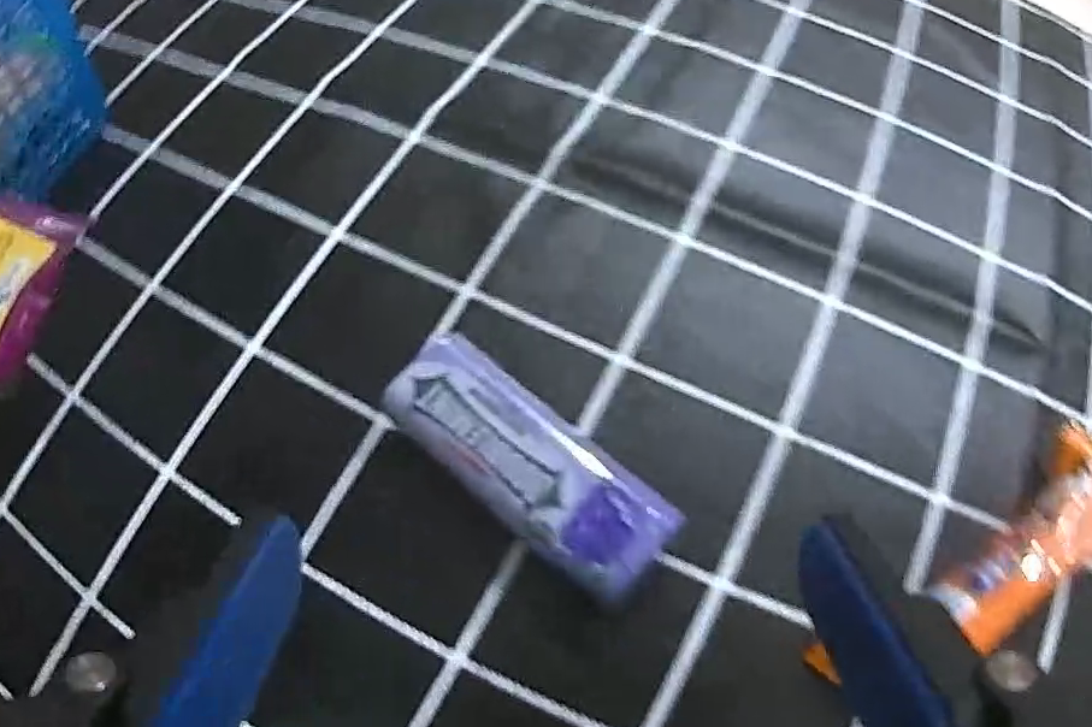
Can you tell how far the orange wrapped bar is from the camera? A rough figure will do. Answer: 15 cm
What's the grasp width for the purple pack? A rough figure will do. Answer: 3 cm
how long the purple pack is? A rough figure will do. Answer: 8 cm
